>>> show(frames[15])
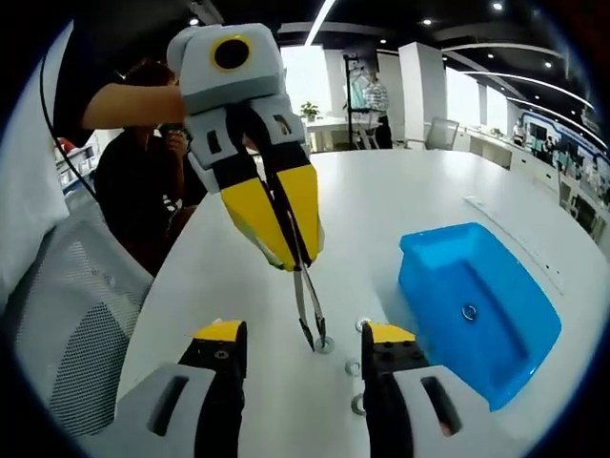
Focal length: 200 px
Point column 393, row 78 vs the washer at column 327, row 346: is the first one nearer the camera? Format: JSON {"estimate": false}
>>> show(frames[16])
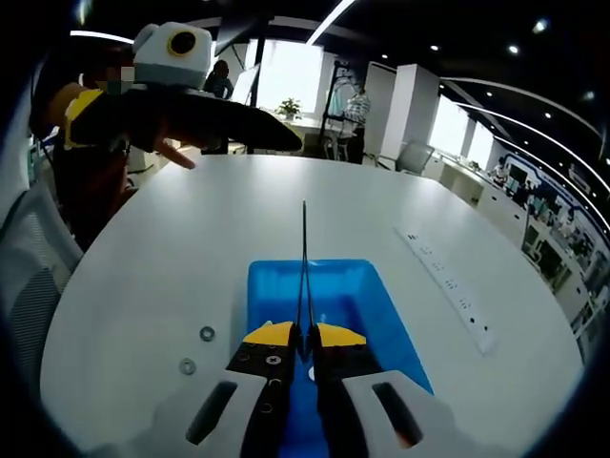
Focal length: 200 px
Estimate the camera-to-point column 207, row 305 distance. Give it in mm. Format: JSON {"estimate_mm": 183}
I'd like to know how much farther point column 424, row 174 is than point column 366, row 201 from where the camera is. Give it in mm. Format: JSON {"estimate_mm": 2098}
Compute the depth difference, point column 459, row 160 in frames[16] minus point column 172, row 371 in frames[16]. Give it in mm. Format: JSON {"estimate_mm": 3500}
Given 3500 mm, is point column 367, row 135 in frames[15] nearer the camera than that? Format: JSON {"estimate": true}
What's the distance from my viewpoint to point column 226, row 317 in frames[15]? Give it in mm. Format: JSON {"estimate_mm": 176}
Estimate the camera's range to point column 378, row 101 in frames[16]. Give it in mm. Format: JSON {"estimate_mm": 3510}
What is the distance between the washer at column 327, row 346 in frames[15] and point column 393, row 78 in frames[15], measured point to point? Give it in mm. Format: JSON {"estimate_mm": 4871}
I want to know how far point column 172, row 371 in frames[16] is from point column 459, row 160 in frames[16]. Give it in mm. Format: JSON {"estimate_mm": 5540}
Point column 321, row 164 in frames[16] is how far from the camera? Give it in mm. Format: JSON {"estimate_mm": 664}
